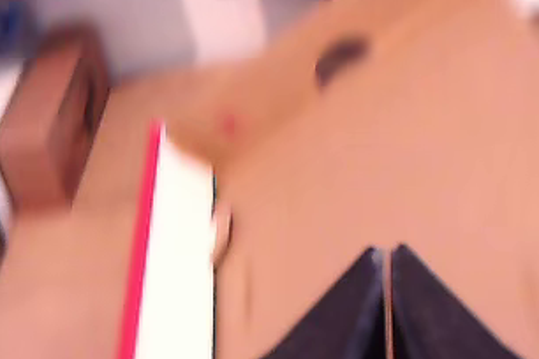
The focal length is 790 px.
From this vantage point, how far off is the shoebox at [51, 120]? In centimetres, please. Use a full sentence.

The camera sees the shoebox at [51, 120] at a depth of 46.6cm.

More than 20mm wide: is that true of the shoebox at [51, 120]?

Yes

